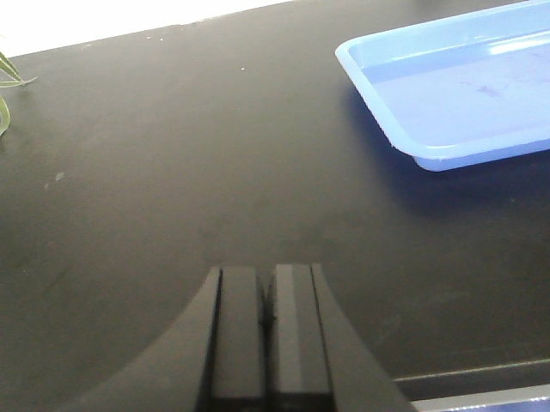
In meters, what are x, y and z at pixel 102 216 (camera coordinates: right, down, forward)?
(-0.143, 0.024, 0.363)

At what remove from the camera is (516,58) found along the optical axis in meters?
0.45

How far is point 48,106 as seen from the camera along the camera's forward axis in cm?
58.3

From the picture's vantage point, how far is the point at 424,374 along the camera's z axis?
0.21 metres

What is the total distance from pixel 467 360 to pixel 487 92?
0.917 ft

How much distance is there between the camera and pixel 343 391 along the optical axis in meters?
0.07

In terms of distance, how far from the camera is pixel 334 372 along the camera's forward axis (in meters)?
0.07

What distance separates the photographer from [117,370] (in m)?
0.24

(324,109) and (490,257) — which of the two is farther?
(324,109)

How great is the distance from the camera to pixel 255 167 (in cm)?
37.7

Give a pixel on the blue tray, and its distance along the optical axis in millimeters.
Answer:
(446, 94), 413 millimeters

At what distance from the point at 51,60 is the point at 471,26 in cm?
66.1

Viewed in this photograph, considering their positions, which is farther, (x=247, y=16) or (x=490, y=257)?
(x=247, y=16)

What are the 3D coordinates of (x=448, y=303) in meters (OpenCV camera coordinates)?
(0.099, 0.064, 0.240)

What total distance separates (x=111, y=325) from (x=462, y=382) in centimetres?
20.4

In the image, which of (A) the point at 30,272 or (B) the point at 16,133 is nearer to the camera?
(A) the point at 30,272

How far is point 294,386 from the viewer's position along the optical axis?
72 mm

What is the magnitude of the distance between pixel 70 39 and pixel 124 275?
0.68 meters
